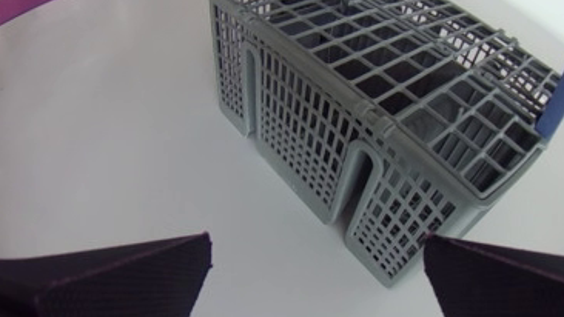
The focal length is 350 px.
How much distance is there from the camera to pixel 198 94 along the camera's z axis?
1.049 ft

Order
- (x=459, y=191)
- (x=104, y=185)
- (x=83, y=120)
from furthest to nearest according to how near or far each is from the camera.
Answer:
(x=83, y=120) → (x=104, y=185) → (x=459, y=191)

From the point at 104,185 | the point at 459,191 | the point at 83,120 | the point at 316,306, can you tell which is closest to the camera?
the point at 459,191

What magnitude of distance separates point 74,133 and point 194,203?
0.146 meters

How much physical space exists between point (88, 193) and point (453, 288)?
0.259 metres

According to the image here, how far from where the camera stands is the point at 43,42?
383mm

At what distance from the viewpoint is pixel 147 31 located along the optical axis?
1.273 feet

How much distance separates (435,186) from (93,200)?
0.784ft

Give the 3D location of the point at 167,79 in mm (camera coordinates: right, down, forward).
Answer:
(-116, -78, 333)

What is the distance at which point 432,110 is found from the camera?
0.147 metres

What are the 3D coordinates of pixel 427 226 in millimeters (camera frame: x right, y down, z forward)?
(68, 33, 153)

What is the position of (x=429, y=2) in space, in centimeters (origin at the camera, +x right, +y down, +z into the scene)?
(10.3, -11.3, 21.7)

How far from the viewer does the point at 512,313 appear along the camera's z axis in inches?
2.29

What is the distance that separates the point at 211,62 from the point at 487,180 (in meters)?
0.295

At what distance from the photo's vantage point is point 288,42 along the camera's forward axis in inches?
6.93

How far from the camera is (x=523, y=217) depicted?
9.71 inches

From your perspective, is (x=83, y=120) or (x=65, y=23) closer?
(x=83, y=120)

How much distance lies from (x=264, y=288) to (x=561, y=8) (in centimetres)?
68.7

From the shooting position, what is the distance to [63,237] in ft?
0.732

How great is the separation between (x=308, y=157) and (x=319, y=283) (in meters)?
0.082

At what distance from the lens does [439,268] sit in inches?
3.83

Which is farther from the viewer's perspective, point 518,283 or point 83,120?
point 83,120
